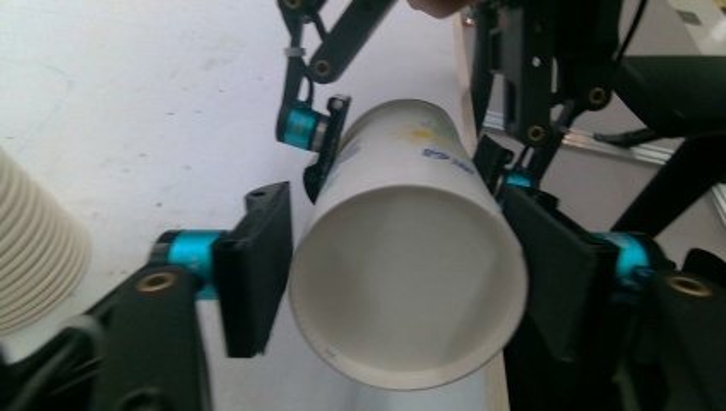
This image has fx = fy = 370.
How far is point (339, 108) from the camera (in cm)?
13.1
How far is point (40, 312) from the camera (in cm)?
18.4
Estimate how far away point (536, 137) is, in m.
0.130
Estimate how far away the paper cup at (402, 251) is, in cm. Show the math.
Physical span: about 5.0 cm
Opposite edges: (292, 311), (494, 201)
Apparent span = sqrt((494 - 292)^2 + (311 - 201)^2) = 230 px
Depth = focal length * physical span / apparent span = 370 * 5.0 / 230 = 8.0 cm
